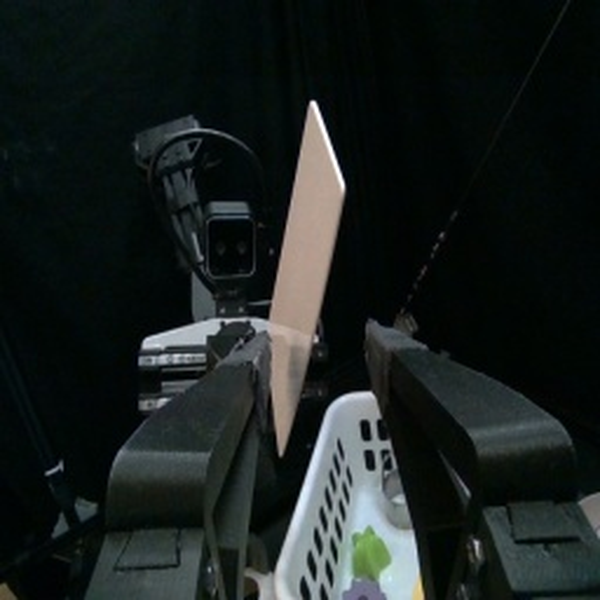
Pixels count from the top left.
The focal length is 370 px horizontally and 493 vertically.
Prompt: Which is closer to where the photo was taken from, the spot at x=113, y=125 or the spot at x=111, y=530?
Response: the spot at x=111, y=530

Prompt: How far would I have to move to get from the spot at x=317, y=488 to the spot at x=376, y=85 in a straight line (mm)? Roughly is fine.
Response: 606 mm

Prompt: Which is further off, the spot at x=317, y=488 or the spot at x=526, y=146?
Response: the spot at x=526, y=146

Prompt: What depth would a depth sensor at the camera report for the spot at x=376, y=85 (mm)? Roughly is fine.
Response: 750 mm

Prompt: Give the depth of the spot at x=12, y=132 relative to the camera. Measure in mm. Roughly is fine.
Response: 585 mm

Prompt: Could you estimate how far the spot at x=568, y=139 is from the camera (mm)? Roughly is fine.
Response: 486 mm

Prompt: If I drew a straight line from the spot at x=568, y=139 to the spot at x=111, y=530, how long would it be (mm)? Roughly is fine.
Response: 604 mm

